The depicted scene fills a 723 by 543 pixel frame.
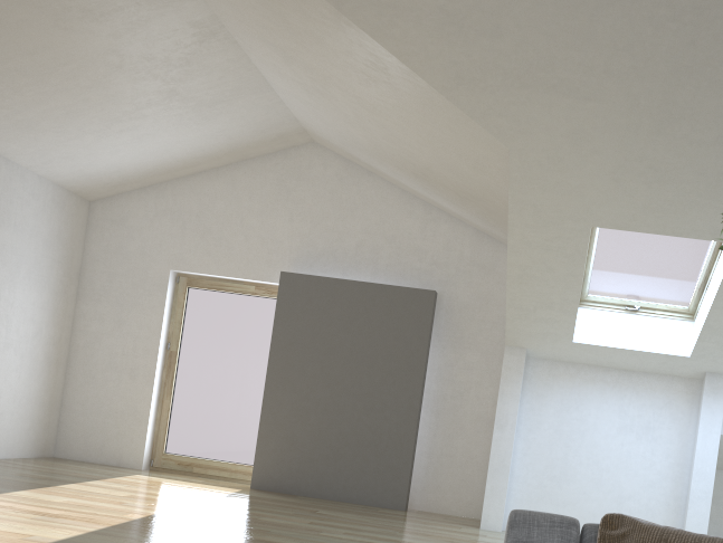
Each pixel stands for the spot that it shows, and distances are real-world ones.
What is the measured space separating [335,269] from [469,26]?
503 cm

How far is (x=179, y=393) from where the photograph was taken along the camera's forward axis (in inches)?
429

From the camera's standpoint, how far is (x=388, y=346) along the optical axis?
1003cm

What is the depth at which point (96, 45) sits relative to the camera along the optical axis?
7929mm

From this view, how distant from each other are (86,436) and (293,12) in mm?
5963

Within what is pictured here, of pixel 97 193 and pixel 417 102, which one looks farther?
pixel 97 193

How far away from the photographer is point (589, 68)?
5.89m

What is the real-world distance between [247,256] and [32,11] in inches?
156

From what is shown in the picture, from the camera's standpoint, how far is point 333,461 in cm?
994

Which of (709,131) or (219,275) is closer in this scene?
(709,131)

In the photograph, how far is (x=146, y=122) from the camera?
9486 millimetres

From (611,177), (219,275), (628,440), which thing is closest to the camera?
(611,177)

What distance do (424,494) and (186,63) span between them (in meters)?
4.68

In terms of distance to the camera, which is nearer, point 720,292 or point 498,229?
point 720,292

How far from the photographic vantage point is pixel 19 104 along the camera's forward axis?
862 centimetres

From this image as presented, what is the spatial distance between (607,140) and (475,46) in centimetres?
109

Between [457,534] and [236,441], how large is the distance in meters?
3.34

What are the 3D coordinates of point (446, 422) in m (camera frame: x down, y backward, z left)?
(1.55, -10.11, -0.87)

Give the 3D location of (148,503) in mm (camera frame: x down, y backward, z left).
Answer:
(1779, -7642, 1641)

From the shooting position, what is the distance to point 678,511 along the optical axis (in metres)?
8.73

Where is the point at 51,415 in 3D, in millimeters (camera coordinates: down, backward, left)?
(1528, -10719, 3252)

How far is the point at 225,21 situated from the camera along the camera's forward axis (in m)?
7.89

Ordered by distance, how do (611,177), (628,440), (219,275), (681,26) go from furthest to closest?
(219,275)
(628,440)
(611,177)
(681,26)
